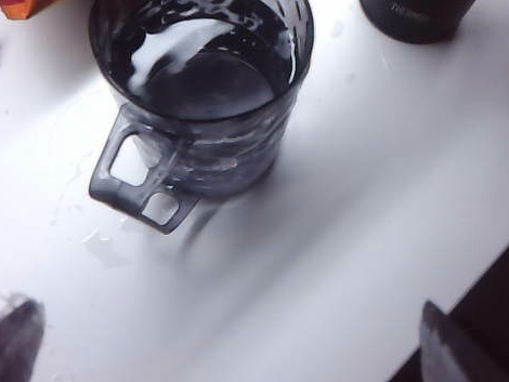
**How far ahead along the tool axis is the cup near (203, 33) from the TCP (mm)? Tell me briefly.**
Something like 134 mm.

**The cup near (203, 33): lateral and vertical shift needed to align the TCP (mm)? Answer in a sentence.**
The move is 22 mm to the left and 12 mm up.

